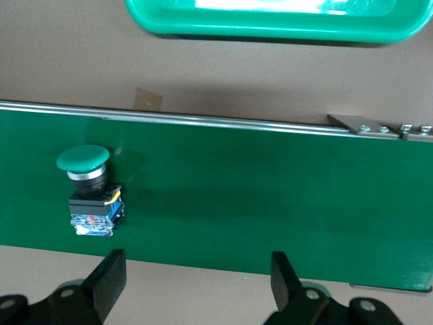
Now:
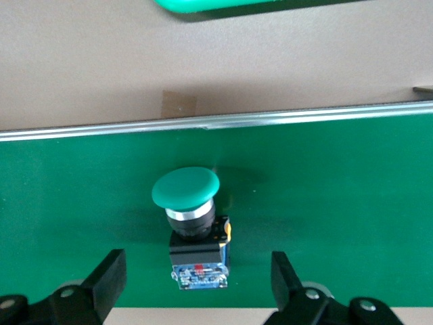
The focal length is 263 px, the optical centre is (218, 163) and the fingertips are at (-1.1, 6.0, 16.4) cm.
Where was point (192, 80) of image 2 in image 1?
[161, 83]
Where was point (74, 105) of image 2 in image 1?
[63, 88]
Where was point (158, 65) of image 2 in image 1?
[135, 67]
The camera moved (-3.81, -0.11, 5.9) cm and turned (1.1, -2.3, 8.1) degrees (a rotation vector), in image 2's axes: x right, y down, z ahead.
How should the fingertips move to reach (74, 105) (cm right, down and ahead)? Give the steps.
In image 1: (63, 88)
Lens distortion: small
Corrected for the turn = (63, 88) rotated by (-1.1, 2.3, -8.1) degrees = (69, 116)
Disparity in y = 116 − 105 = 11 px
Pixels from centre = 116 − 163 = -47 px
Depth = (focal length × move down − pixels from centre × move ahead) ÷ disparity = (263 × (-0.11) − (-47) × 5.9) ÷ 11 = (-28.93 − (-277.3)) ÷ 11 = 248.37 ÷ 11 = 22.6 cm
Right of the camera = (x − centre x) × depth ÷ focal length = (74 − 218) × 22.6 ÷ 263 = -12.4 cm
Down from the camera = (y − centre y) × depth ÷ focal length = (105 − 163) × 22.6 ÷ 263 = -5.0 cm
From the fingertips = (right, down, depth) − fingertips = (-12.4, -5.0, 22.6) − (-1.1, 6.0, 16.4) = (-11.3, -11.0, 6.2) cm
Would closing now pinch that exact spot? no
